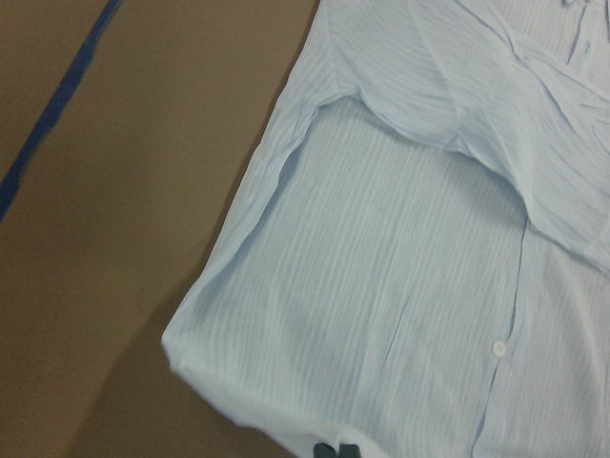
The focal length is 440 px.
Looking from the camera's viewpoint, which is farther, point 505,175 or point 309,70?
point 505,175

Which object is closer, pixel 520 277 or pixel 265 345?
pixel 265 345

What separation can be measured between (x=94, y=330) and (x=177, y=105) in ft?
0.510

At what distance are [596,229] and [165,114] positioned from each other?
1.240ft

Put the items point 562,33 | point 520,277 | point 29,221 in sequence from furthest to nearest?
point 562,33 → point 520,277 → point 29,221

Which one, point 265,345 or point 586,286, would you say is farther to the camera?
point 586,286

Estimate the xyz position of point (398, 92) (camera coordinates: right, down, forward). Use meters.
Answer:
(0.075, -0.112, 0.356)

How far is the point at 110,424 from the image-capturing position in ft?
0.849

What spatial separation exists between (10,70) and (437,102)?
0.304 metres

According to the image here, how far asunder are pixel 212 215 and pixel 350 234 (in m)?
0.099

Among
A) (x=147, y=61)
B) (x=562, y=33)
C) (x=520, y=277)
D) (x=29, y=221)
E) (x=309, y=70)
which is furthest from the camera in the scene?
(x=562, y=33)

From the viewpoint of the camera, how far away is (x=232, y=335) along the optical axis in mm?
278

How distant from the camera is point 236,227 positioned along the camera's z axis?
297 millimetres

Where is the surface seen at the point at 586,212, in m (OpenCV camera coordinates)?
(0.254, -0.017, 0.400)

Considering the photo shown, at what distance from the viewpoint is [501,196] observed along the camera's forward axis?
1.228ft

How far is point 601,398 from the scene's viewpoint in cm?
36.2

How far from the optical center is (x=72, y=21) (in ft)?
0.945

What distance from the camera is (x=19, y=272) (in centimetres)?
25.5

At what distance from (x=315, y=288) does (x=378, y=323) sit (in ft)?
0.172

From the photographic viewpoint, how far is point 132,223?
0.911 ft

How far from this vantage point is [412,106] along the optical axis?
35.7 centimetres

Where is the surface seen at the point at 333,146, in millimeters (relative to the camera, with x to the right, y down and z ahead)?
(21, -64, 333)

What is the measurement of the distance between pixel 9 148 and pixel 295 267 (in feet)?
0.620
